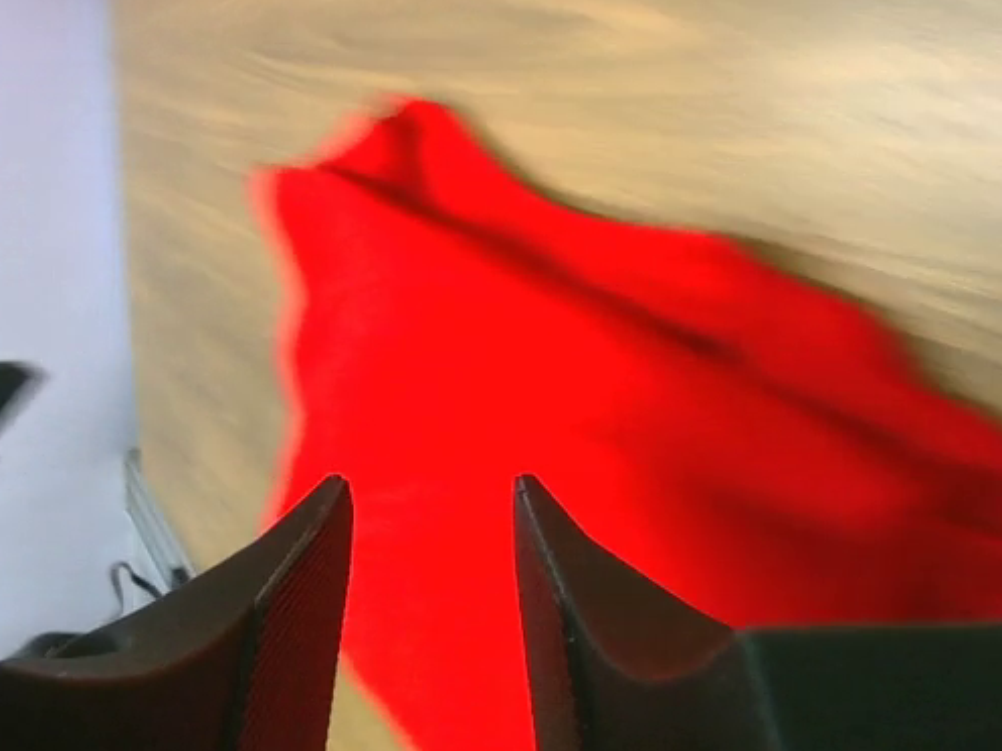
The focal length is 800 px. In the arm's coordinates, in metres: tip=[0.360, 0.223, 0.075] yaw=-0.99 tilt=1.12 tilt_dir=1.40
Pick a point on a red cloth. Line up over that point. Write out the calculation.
Red cloth: pixel (730, 424)
Going straight down, the gripper lands at: (637, 445)
Offset right in the image: about 0.023 m
Offset up in the image: about 0.009 m
Image right, in the arm's axes = (cos(yaw), sin(yaw)) = (cos(-0.99), sin(-0.99)) = (0.549, -0.836)
Image up, in the arm's axes = (-sin(yaw), cos(yaw)) = (0.836, 0.549)
Move = offset right * image right + offset up * image up = 0.023 * (0.549, -0.836) + 0.009 * (0.836, 0.549) = (0.020, -0.014) m
Goal = tip + move = (0.360, 0.223) + (0.020, -0.014) = (0.380, 0.209) m
Length of the move = sqrt(0.020^2 + (-0.014)^2) = 0.024 m
Lined up already (within 0.02 m)? 0.024 >= 0.02, so no
